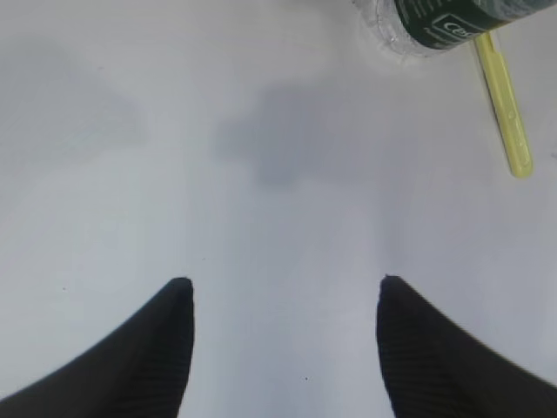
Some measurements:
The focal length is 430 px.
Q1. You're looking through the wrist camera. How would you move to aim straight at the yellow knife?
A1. Shift it 14.8 centimeters right and 2.5 centimeters up.

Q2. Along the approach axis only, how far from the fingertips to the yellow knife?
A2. 19.2 centimeters from the fingertips.

